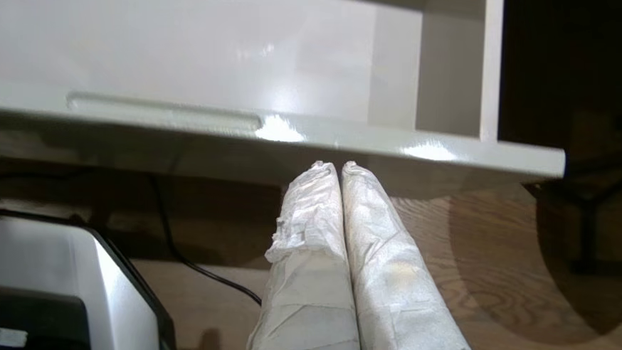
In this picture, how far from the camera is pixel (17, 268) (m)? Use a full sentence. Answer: From the viewpoint of this photo, pixel (17, 268) is 0.577 m away.
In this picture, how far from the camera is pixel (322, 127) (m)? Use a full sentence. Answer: From the viewpoint of this photo, pixel (322, 127) is 0.303 m away.
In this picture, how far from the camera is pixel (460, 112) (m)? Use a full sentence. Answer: From the viewpoint of this photo, pixel (460, 112) is 0.425 m away.
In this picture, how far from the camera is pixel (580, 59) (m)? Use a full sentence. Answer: From the viewpoint of this photo, pixel (580, 59) is 1.067 m away.
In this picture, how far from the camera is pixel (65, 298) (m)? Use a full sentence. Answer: From the viewpoint of this photo, pixel (65, 298) is 0.582 m away.
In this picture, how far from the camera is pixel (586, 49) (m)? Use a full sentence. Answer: From the viewpoint of this photo, pixel (586, 49) is 1.073 m away.
